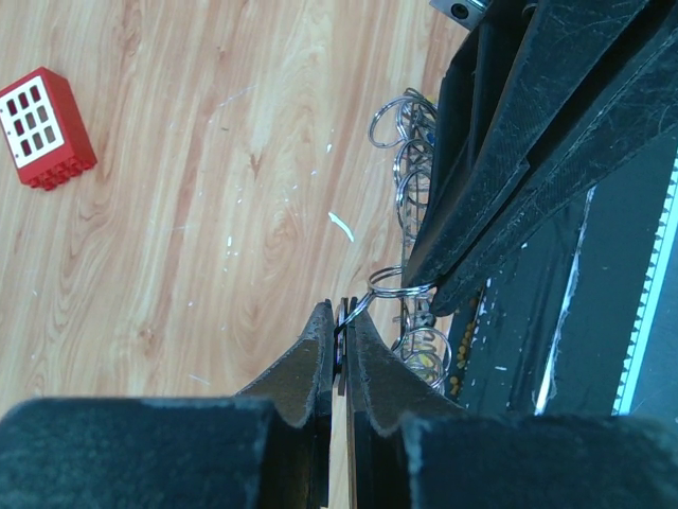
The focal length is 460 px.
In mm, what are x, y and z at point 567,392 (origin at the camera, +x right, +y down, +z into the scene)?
(182, 111, 360)

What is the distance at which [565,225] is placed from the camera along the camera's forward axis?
0.37 meters

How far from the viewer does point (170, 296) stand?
0.44 metres

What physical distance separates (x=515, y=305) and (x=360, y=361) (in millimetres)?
313

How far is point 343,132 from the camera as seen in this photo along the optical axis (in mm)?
408

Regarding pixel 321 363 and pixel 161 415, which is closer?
pixel 161 415

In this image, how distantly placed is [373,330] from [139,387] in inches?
15.48

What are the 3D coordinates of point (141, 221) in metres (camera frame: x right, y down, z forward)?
(-0.191, -0.032, 0.445)

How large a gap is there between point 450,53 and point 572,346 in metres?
0.26

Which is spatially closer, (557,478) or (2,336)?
(557,478)

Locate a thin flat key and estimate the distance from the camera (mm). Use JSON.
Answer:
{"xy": [342, 337], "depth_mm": 116}

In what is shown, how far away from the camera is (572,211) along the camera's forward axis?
0.37m

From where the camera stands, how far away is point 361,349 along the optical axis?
0.10 m

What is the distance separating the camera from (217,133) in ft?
1.42

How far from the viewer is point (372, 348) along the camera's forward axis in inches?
4.09

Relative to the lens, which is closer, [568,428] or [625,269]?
[568,428]

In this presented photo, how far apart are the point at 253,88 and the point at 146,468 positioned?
43.5 centimetres

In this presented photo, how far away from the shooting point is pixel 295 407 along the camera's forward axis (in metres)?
0.07
